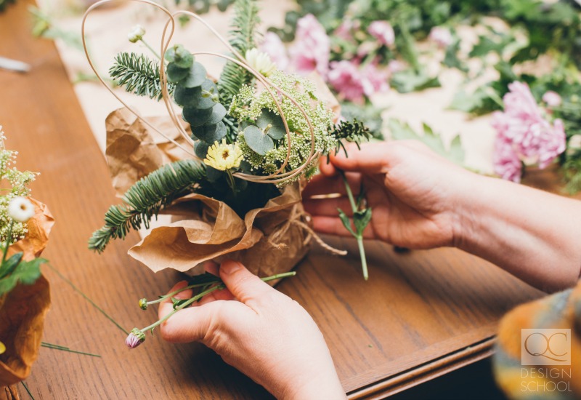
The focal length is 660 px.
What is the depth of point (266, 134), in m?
0.60
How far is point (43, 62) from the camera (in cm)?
96.3
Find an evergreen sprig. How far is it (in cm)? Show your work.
Location: (148, 199)
Edges: (88, 244), (200, 163)
Size in pixels = √((200 − 88)² + (244 − 163)²) = 138 px
True size ≈ 13.2 cm
Distance from the camera = focal length × true size / size in pixels = 660 × 13.2 / 138 = 63.1 cm
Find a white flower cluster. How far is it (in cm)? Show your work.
Location: (293, 119)
Edges: (245, 86), (327, 153)
Size in pixels = √((327 − 245)² + (153 − 86)²) = 106 px
True size ≈ 9.7 cm
Distance from the camera = focal length × true size / size in pixels = 660 × 9.7 / 106 = 60.4 cm
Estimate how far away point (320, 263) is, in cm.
75.0
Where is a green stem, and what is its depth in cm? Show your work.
Location: (205, 293)
Edges: (140, 329), (294, 271)
Size in pixels = √((294 − 140)² + (329 − 271)²) = 165 px
True size ≈ 16.3 cm
Distance from the camera = focal length × true size / size in pixels = 660 × 16.3 / 165 = 65.2 cm
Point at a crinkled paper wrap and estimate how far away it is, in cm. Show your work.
Location: (203, 213)
Edges: (106, 152), (292, 267)
Size in pixels = √((292 − 106)² + (267 − 152)²) = 219 px
True size ≈ 21.7 cm
Distance from the camera = focal length × true size / size in pixels = 660 × 21.7 / 219 = 65.4 cm
